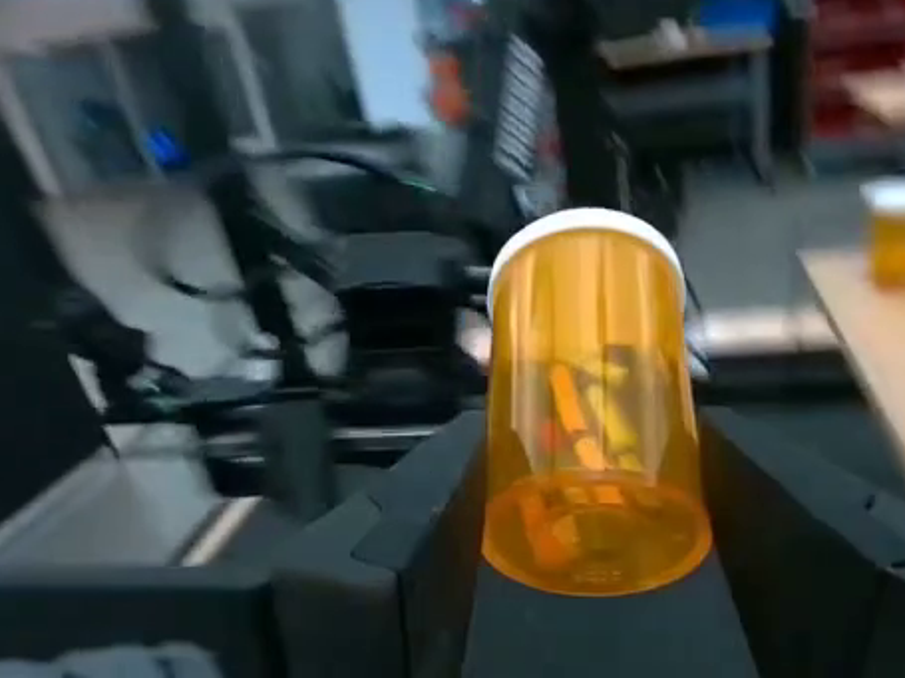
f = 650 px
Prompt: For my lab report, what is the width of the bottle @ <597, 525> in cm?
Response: 3.4 centimetres

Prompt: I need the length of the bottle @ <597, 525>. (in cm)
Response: 6.9 centimetres

